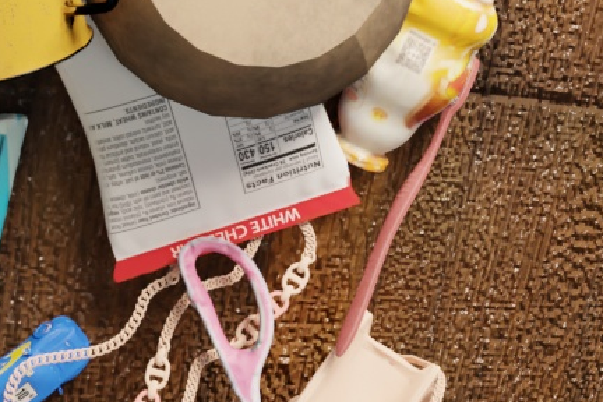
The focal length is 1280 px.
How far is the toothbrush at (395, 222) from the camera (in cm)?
66.0
